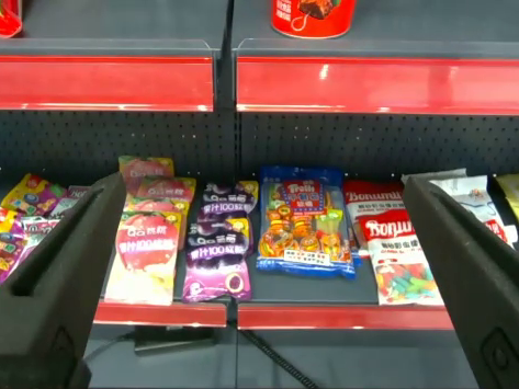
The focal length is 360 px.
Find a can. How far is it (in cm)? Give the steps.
Location: (304, 18)
Edges: (272, 19), (351, 19)
Size in the image = 351 - 272 = 79 px
Actual size: about 6.1 cm
Depth = focal length * actual size / size in the image = 360 * 6.1 / 79 = 27.8 cm
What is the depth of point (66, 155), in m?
0.723
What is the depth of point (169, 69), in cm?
26.9
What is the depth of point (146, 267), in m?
0.588
